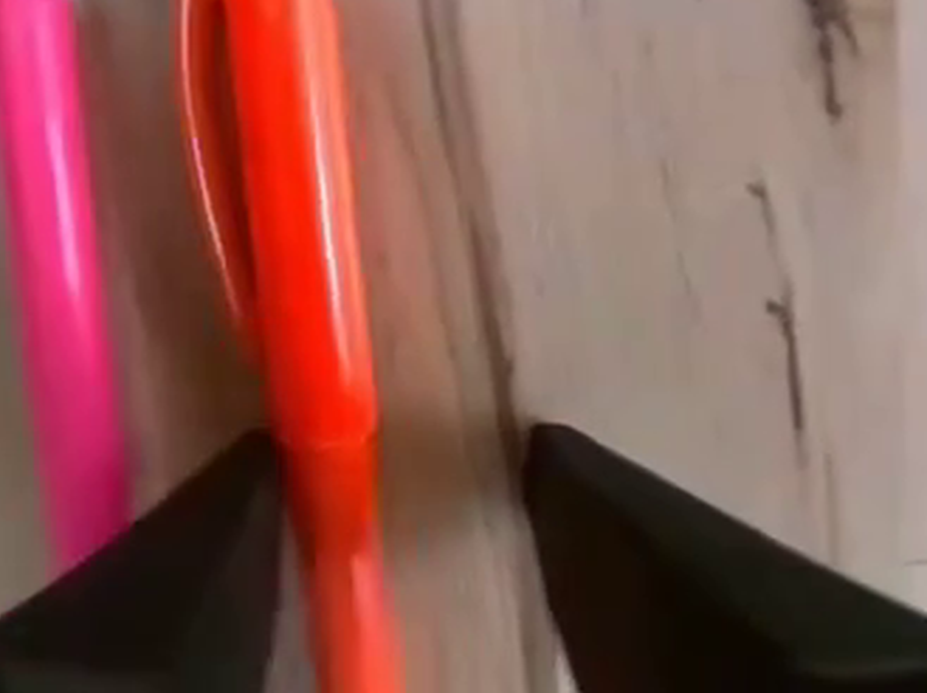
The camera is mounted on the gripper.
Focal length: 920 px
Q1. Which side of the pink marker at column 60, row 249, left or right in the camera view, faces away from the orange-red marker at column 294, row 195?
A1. left

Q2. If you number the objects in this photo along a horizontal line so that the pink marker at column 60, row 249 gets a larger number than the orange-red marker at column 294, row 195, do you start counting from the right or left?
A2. right

